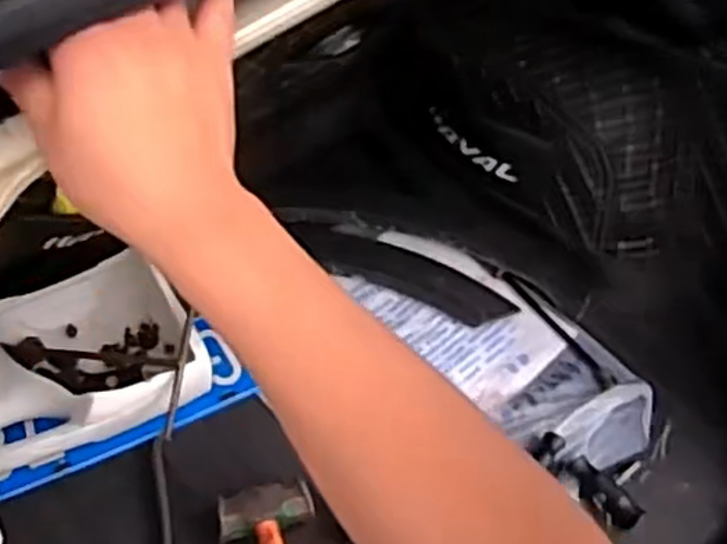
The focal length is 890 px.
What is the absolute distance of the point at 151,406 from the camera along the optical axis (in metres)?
1.018

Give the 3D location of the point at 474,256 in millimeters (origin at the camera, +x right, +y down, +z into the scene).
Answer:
(146, -17, 1244)

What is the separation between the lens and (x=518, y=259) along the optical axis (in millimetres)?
1244

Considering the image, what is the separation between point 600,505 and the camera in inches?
41.58

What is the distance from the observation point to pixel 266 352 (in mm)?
352

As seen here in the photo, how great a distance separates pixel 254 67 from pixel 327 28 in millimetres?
118

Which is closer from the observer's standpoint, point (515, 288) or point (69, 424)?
point (69, 424)

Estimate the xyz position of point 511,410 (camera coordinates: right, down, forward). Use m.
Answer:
(0.180, 0.172, 1.118)

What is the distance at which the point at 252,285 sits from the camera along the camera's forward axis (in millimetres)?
343

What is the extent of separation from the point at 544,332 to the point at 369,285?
0.775 ft

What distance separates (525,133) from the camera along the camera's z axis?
121.2 centimetres

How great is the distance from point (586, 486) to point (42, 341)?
692 mm

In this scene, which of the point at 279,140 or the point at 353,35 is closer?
the point at 353,35

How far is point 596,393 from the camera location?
3.755 ft

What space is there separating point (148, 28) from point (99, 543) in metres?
0.744

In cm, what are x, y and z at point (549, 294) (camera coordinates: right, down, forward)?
(24.1, 3.3, 122.5)

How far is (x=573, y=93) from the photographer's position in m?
1.148

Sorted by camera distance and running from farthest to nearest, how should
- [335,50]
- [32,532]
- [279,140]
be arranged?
[279,140], [335,50], [32,532]

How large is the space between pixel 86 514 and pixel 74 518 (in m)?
0.015

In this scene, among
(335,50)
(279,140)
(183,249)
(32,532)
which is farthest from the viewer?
(279,140)

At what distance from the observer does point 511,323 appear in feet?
3.915

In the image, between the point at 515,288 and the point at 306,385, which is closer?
the point at 306,385

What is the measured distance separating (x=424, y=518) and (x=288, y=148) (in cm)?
101.4
